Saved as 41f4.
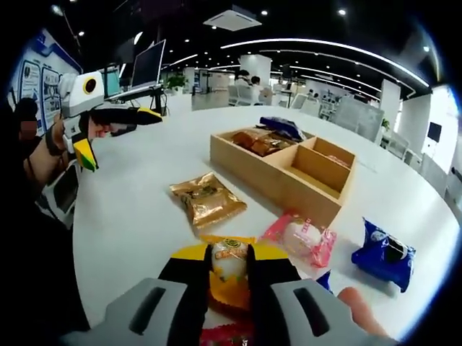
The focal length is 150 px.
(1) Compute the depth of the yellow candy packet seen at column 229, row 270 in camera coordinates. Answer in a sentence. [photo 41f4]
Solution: It's roughly 8.8 cm from the lens.
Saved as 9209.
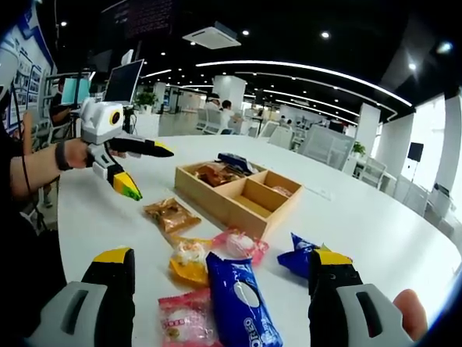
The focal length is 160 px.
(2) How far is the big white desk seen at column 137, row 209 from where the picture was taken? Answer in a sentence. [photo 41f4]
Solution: The camera is 15.3 cm from the big white desk seen at column 137, row 209.
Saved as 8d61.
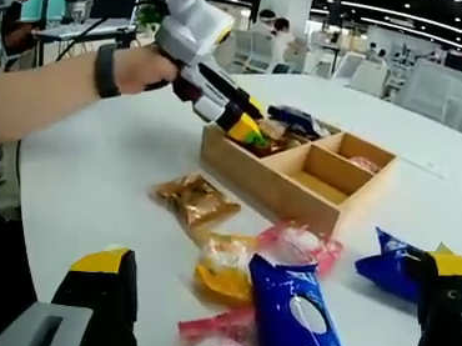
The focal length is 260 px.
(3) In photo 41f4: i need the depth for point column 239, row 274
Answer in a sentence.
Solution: I'd say 8.6 cm.
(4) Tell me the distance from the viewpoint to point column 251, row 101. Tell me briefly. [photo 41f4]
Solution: About 290.9 cm from the camera.
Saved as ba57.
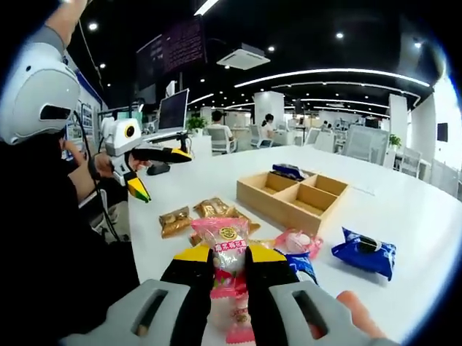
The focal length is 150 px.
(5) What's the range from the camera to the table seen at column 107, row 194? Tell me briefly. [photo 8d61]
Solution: Looks like 26.6 cm.
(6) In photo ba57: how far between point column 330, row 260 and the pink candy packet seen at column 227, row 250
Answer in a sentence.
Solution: It comes to 17.1 cm.
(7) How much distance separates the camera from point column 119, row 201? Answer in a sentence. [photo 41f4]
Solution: The camera is 16.1 cm from point column 119, row 201.
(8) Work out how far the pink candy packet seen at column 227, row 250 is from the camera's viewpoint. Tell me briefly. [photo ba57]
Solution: 9.7 cm from the camera.
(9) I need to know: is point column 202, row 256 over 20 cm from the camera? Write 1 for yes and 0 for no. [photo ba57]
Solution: 0
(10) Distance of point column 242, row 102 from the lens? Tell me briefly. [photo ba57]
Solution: Around 534.3 cm.
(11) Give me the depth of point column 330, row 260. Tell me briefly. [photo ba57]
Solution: 15.8 cm or so.
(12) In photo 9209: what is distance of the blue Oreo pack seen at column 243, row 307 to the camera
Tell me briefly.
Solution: Around 9.8 cm.
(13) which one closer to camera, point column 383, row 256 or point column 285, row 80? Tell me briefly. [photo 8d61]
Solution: Going with point column 383, row 256.
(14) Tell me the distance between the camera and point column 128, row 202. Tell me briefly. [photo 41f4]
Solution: Close to 16.1 cm.
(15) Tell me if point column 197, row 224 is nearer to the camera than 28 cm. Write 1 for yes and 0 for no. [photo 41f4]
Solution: 1
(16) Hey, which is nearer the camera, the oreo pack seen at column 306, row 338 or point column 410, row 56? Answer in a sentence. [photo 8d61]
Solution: That's the oreo pack seen at column 306, row 338.
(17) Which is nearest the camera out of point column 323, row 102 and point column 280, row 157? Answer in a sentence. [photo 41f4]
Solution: Pretty sure it's point column 280, row 157.
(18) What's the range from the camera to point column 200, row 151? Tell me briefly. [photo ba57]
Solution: About 212.2 cm.
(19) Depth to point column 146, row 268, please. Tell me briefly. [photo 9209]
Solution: Around 14.4 cm.
